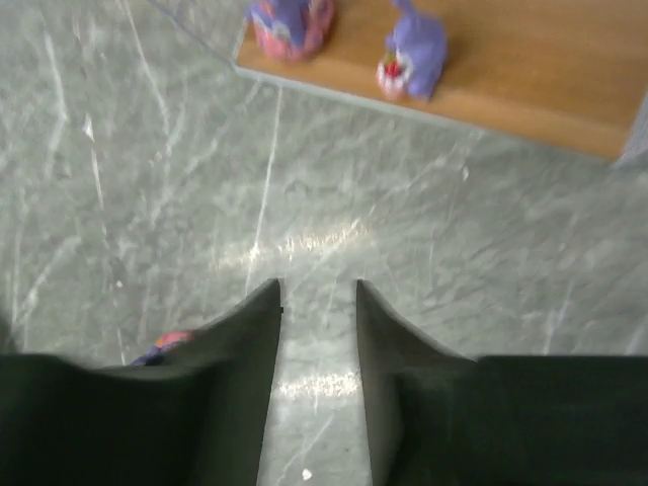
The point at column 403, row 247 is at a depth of 30cm.
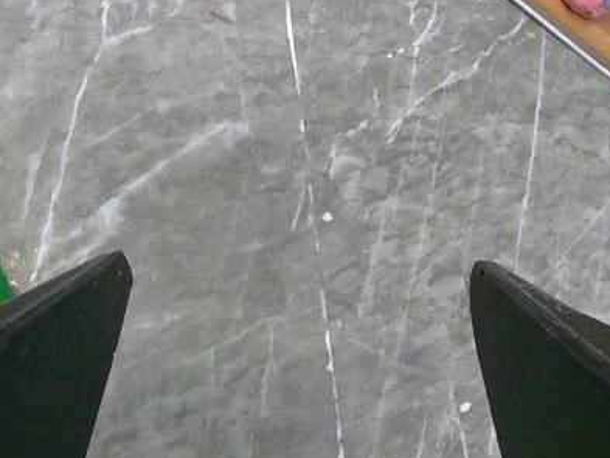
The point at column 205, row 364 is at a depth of 32cm.
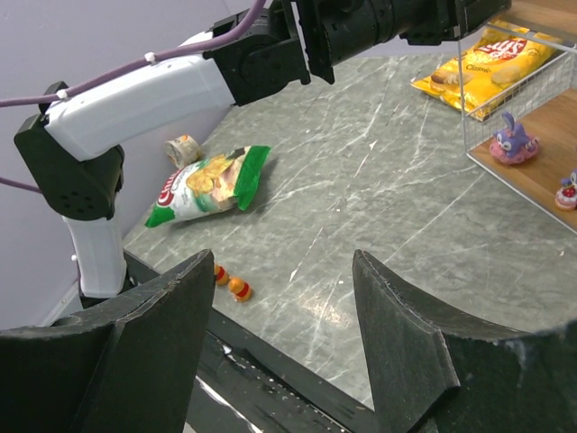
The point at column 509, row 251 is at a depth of 47cm.
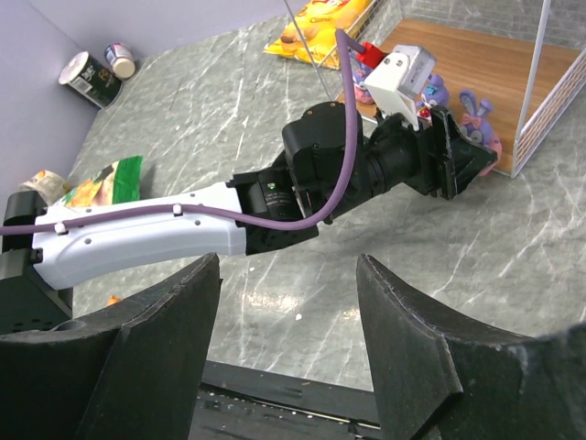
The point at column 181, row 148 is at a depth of 72cm.
